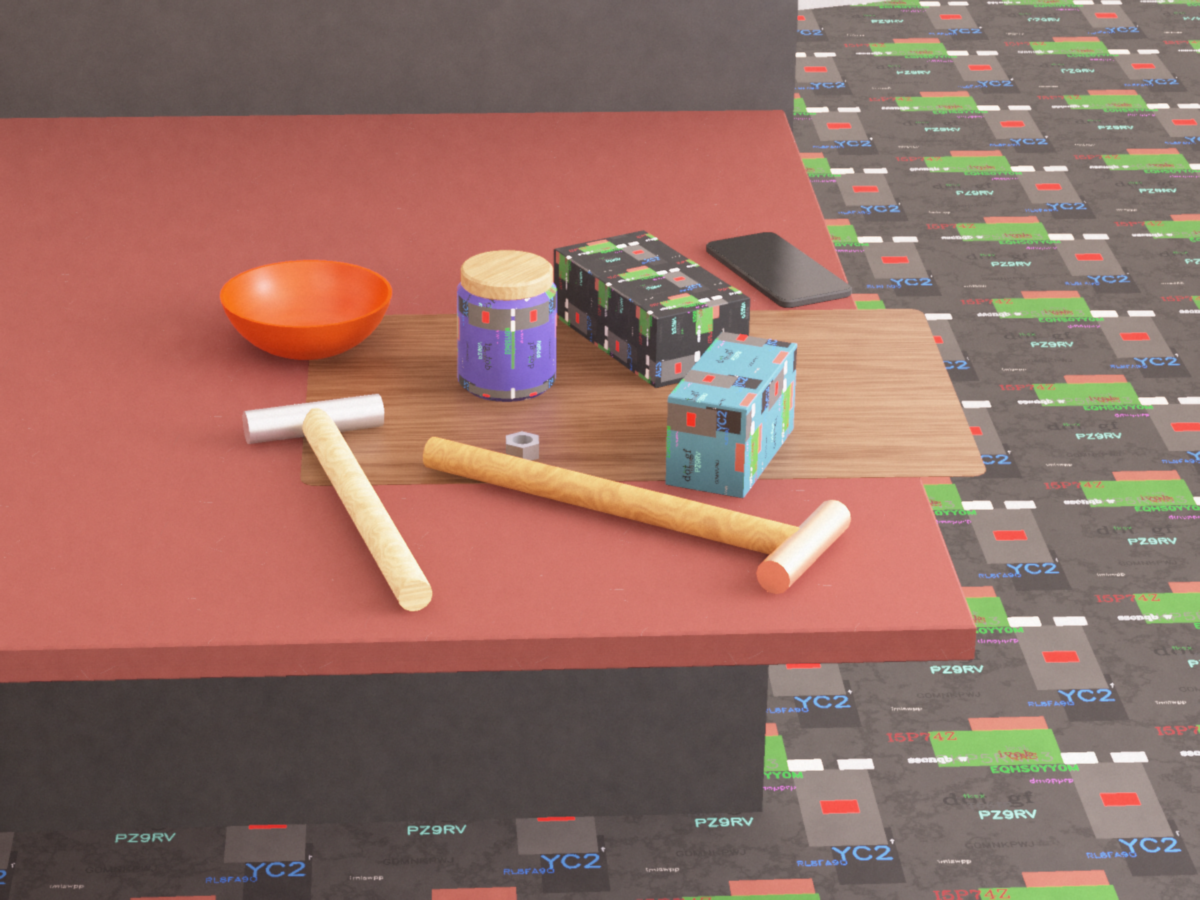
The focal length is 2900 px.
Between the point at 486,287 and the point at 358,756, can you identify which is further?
the point at 358,756

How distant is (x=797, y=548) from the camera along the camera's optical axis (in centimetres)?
211.8

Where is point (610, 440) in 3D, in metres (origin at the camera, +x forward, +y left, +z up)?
(2.333, -0.008, 0.008)

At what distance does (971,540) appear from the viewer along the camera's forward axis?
4068 millimetres

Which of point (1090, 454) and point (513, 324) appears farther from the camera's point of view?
point (1090, 454)

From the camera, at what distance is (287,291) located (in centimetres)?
253.3

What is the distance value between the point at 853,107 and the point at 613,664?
147.95 inches

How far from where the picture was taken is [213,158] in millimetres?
2902

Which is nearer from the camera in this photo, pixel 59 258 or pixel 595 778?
pixel 59 258

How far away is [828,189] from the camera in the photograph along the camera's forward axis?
17.365 feet

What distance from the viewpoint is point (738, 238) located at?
2706 mm

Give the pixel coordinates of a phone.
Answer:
(778,269)

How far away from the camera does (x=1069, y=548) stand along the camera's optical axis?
4.051 meters

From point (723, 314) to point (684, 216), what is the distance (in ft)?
1.202

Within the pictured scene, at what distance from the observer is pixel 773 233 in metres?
2.719

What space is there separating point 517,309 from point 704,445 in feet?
0.719

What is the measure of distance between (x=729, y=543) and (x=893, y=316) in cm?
47.0

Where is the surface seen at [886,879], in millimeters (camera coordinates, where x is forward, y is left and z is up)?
(3319, -328, -492)
